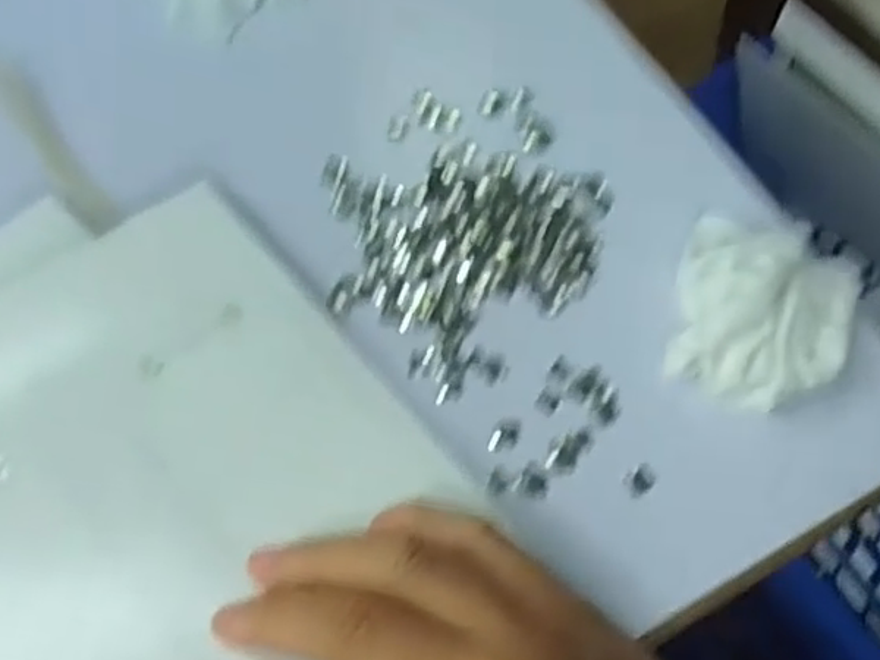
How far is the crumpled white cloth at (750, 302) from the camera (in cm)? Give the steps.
Opposite edges: (675, 296), (861, 296)
Physical span ≈ 6.6 cm
Span in pixels = 861 − 675 = 186 px
Focal length ≈ 960 px
Depth = focal length × physical span / span in pixels = 960 × 6.6 / 186 = 34.1 cm
